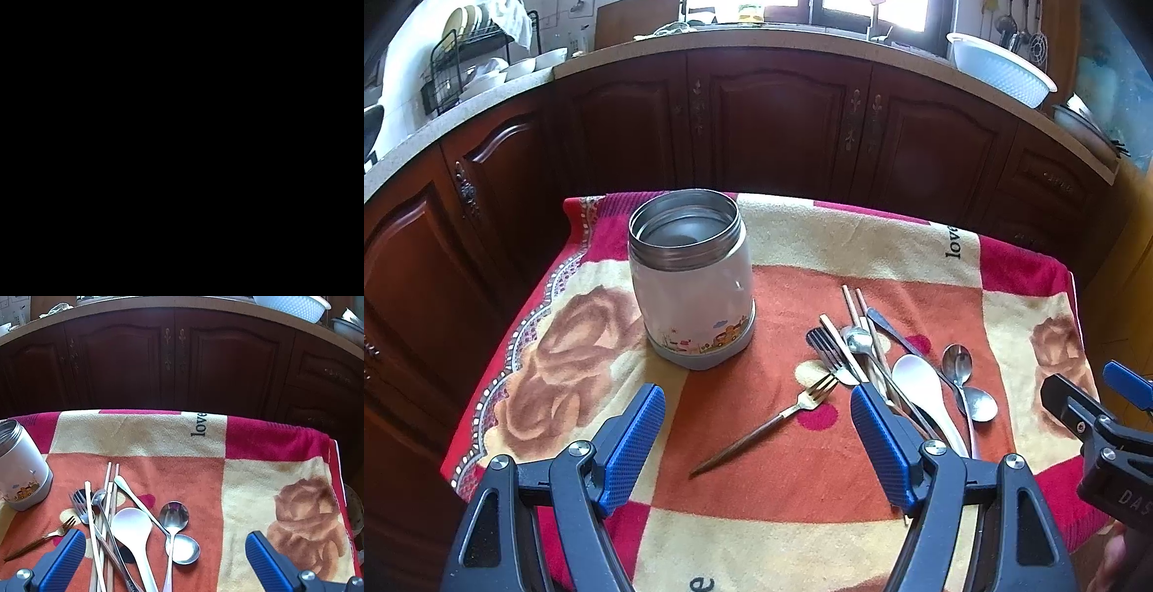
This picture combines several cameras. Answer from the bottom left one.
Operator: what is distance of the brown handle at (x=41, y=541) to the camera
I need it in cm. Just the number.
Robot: 21.5
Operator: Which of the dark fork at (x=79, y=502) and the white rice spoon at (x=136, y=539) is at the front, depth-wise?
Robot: white rice spoon
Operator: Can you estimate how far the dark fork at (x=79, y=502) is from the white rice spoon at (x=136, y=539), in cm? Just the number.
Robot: 11.8
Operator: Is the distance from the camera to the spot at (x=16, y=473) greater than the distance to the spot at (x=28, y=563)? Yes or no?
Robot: yes
